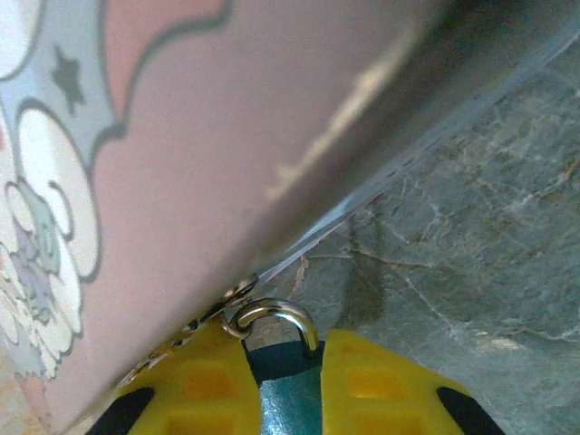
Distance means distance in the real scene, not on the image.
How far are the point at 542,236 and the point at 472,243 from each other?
0.014 metres

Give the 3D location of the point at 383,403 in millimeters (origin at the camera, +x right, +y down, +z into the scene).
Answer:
(16, 33, 61)

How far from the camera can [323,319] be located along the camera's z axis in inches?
4.98

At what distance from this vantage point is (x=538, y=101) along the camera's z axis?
6.9 centimetres

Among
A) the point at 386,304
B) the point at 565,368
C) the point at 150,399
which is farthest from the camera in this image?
the point at 386,304

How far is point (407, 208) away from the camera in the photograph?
0.094 metres

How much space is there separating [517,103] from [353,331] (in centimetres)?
8.2

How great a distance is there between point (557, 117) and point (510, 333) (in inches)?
2.04

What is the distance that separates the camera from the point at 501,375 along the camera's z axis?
0.092 m

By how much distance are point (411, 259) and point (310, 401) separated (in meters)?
0.045

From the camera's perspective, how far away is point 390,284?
0.342ft

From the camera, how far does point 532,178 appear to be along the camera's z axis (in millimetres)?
74

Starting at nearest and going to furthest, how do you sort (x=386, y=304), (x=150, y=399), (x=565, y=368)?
(x=150, y=399)
(x=565, y=368)
(x=386, y=304)

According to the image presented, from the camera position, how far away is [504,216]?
8.0 centimetres

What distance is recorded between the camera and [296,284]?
12.9 cm

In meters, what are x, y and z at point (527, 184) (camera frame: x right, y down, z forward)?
(0.050, -0.006, 0.075)

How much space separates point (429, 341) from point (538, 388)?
2.7cm

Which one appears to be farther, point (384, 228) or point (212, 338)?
point (384, 228)

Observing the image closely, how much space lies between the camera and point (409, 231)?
0.313ft

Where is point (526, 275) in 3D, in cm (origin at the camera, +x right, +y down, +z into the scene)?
(5.4, 1.4, 8.1)

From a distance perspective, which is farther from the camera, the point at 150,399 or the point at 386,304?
the point at 386,304

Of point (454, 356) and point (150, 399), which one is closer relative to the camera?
point (150, 399)
